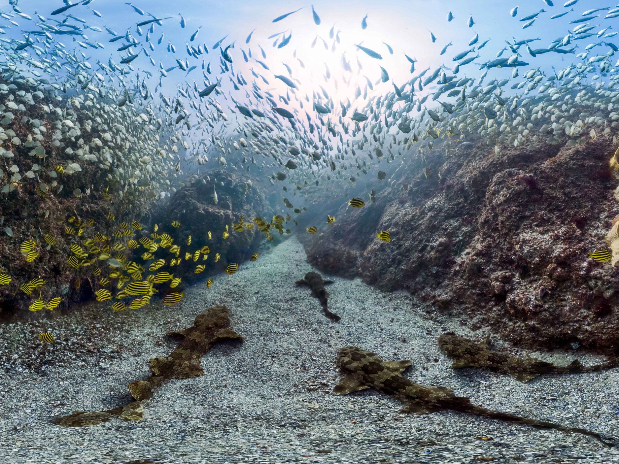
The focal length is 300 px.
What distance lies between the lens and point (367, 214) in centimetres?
1270

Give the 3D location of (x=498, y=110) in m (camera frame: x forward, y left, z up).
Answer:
(11.35, -6.51, 4.28)

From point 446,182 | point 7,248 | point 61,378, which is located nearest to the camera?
point 61,378

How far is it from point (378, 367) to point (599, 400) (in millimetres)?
2517

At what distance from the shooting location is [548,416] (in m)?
3.68

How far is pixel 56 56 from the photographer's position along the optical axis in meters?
9.05

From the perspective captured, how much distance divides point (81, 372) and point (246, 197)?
1226 centimetres

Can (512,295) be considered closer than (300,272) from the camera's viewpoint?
Yes

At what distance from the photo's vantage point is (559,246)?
6.19 m

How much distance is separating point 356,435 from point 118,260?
17.5 feet

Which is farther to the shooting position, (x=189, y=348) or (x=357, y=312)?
(x=357, y=312)

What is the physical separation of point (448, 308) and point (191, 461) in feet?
20.8

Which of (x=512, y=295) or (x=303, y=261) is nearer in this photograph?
(x=512, y=295)

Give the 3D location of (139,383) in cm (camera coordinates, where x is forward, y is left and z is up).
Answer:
(425, 256, -227)

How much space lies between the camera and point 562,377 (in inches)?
181

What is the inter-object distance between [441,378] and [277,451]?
344 cm

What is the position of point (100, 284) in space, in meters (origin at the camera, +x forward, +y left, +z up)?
(7.32, 5.49, -1.38)

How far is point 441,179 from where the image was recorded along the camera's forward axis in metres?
10.8

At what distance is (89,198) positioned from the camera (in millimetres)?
7702

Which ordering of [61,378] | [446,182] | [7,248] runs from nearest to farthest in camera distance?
[61,378], [7,248], [446,182]

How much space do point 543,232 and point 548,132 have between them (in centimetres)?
413

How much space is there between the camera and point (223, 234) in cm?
1124

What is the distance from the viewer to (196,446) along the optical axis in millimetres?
2654
